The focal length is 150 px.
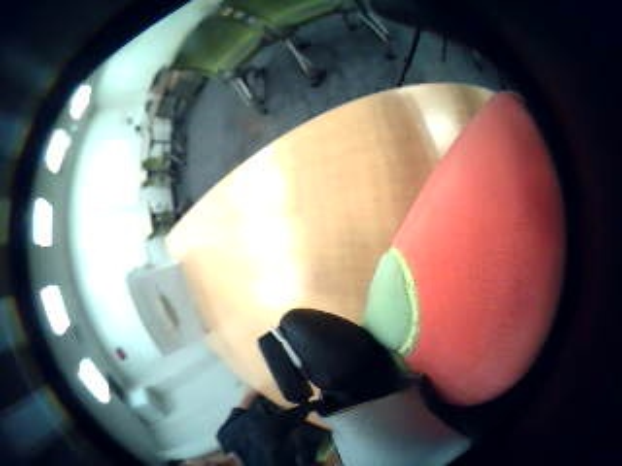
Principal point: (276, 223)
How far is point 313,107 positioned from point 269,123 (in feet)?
1.242

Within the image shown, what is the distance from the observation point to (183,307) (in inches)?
12.84

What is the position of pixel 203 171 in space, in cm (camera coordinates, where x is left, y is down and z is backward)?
(95.6, -67.2, -178.4)

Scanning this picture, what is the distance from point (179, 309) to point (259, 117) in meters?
1.343

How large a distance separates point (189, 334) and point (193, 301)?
103 mm

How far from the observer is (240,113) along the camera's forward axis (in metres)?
1.217

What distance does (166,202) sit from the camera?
2601 mm

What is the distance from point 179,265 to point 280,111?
114.0 centimetres

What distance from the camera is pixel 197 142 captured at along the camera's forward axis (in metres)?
1.852

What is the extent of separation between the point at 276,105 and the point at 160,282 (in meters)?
1.258

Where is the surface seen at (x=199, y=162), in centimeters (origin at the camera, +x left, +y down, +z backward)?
(106.3, -84.3, -184.0)

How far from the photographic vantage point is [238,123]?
1.252 metres

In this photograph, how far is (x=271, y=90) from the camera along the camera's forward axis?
0.950 m

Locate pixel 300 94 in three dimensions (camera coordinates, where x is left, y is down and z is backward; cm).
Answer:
(-16.2, -88.3, -81.5)

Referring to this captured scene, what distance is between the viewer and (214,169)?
5.246 feet

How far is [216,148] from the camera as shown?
1.531 meters

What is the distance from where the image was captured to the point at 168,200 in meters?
2.627
